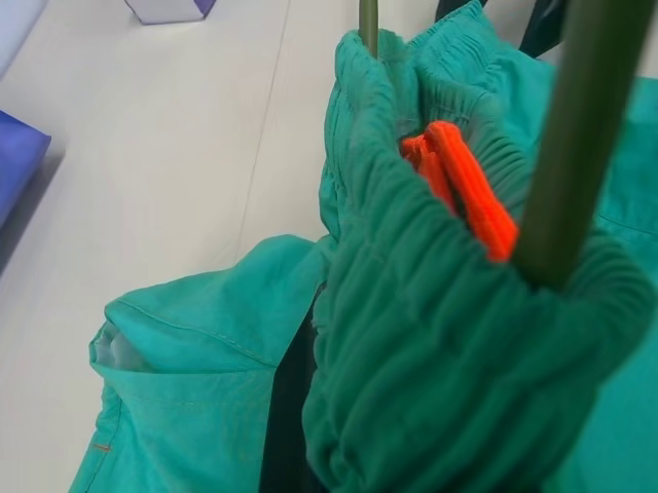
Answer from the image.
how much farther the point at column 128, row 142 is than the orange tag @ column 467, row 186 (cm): 29.8
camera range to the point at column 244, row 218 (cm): 28.6
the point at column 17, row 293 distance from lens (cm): 32.2
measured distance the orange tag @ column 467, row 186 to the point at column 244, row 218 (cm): 23.5
